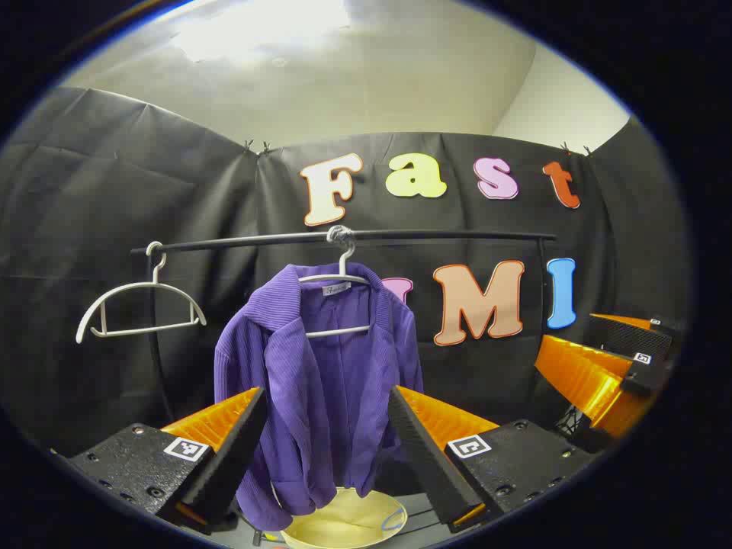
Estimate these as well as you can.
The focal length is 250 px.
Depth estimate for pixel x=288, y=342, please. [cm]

Approx. 25.1 cm.

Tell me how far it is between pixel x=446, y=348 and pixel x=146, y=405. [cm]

Approx. 96.0 cm.

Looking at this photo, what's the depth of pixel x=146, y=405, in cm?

Approx. 36.9 cm.

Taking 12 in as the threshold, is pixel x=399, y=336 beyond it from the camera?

Yes.

